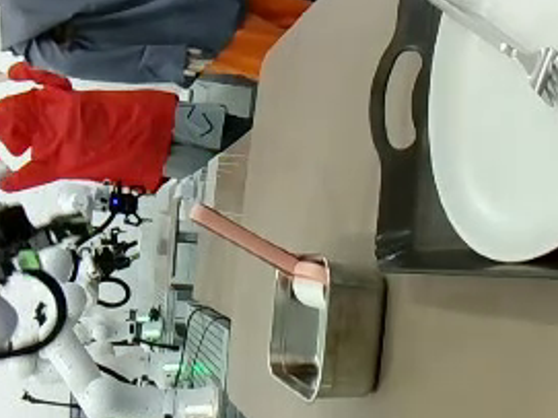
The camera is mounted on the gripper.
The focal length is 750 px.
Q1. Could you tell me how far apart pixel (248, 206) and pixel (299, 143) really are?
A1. 279 mm.

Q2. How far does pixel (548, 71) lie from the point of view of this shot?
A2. 405 mm.

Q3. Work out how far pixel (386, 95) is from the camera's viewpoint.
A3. 627 mm.

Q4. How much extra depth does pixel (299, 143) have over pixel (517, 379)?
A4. 555 mm.

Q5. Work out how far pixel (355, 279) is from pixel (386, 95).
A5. 157 mm.

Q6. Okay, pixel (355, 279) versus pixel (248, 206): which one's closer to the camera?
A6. Pixel (355, 279).

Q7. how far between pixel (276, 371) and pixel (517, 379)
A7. 365 mm.

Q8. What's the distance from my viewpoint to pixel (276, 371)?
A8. 751 mm.

